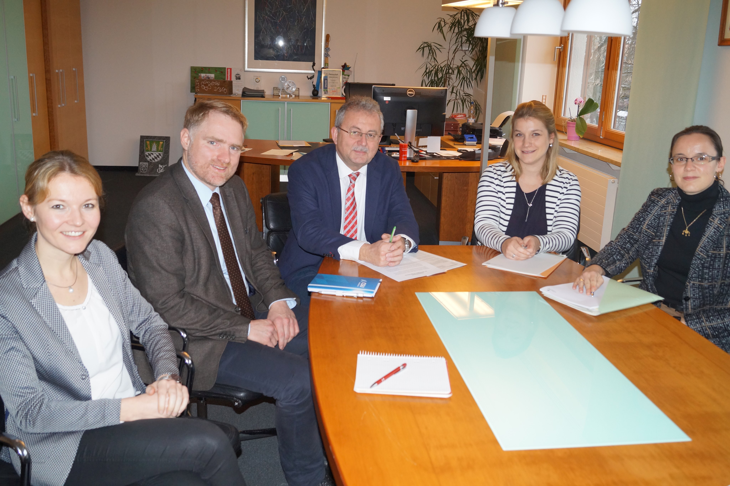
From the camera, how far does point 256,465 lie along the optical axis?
2158 millimetres

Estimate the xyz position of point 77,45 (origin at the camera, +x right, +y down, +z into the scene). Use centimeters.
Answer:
(-344, -237, 670)

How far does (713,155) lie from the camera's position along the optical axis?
6.79ft

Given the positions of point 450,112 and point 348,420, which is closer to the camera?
point 348,420

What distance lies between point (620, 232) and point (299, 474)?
1599 millimetres

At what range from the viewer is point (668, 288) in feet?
7.39

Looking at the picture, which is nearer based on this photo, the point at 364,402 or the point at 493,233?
the point at 364,402

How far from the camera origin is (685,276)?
7.23 ft

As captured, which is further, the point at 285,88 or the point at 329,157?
the point at 285,88

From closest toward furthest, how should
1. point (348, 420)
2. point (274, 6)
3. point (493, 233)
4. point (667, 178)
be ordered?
point (348, 420)
point (493, 233)
point (667, 178)
point (274, 6)

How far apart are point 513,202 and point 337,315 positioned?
128 cm

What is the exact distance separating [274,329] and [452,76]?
649 centimetres

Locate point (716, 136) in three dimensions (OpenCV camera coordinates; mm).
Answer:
(1303, -395, 2072)

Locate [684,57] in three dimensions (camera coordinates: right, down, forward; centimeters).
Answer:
(191, -111, 334)

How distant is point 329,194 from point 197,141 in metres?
0.70

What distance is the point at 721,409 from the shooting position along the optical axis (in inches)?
48.4

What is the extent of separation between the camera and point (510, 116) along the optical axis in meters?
4.57

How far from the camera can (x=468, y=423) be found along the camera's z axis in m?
1.14

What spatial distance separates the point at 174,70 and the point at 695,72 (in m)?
6.13

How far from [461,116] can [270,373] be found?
4.61 m

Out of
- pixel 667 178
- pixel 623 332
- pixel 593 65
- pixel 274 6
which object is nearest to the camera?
pixel 623 332

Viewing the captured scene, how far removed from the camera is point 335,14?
736 centimetres

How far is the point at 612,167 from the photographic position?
4492mm
